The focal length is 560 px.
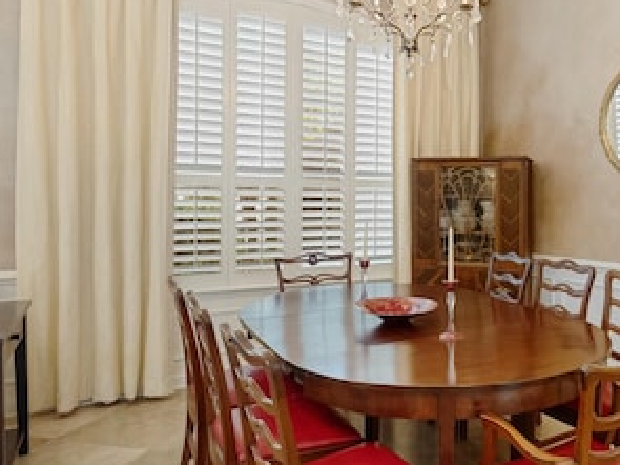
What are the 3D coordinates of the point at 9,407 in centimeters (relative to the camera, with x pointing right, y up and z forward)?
(-160, -97, 375)

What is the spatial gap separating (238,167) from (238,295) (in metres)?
0.90

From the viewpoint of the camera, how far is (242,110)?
4135 millimetres

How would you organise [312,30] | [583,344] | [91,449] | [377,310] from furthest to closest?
[312,30]
[91,449]
[377,310]
[583,344]

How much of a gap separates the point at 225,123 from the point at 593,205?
2642 millimetres

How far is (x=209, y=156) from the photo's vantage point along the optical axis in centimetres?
410

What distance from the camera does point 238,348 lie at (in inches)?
58.6

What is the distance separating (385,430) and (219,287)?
61.0 inches

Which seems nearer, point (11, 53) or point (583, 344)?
point (583, 344)

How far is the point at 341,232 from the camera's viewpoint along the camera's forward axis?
442cm

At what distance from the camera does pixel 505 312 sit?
2.43m

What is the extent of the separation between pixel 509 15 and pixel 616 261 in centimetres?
229

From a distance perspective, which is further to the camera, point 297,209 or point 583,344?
point 297,209

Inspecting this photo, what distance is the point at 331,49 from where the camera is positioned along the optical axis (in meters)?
4.29

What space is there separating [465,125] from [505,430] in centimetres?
357

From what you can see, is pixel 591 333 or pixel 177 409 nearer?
pixel 591 333

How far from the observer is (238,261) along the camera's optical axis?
421 centimetres

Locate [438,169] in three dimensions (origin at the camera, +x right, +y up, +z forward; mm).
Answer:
(1017, 496, 4265)

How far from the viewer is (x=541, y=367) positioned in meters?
1.65

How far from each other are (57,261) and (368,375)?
101 inches

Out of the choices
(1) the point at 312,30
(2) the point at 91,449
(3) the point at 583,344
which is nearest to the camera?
(3) the point at 583,344

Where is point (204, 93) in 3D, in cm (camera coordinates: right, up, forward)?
(-66, 95, 407)

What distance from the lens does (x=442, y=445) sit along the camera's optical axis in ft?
5.40
